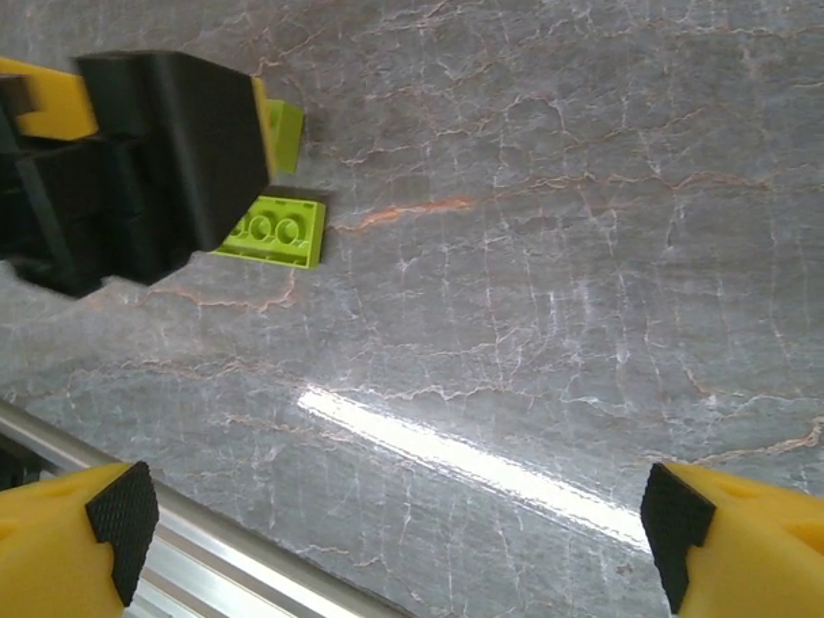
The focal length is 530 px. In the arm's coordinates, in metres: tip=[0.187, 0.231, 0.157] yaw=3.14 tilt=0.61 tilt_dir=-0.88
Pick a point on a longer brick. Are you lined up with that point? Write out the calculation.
Longer brick: at (273, 229)
Going straight down, the gripper lands at: (534, 371)
Offset right in the picture ≈ -0.124 m
Offset up in the picture ≈ 0.065 m
Picture right, in the arm's axes = (cos(yaw), sin(yaw)) = (cos(3.14), sin(3.14)) = (-1.000, 0.002)
Picture up, in the arm's axes = (-sin(yaw), cos(yaw)) = (-0.002, -1.000)
Move = offset right × picture right + offset up × picture up = -0.124 × (-1.000, 0.002) + 0.065 × (-0.002, -1.000) = (0.124, -0.065) m
Goal = tip + move = (0.187, 0.231) + (0.124, -0.065) = (0.311, 0.166) m
Distance to move = √(0.124² + (-0.065)²) = 0.140 m
Lined up (within 0.02 m)? 0.140 ≥ 0.02, so no
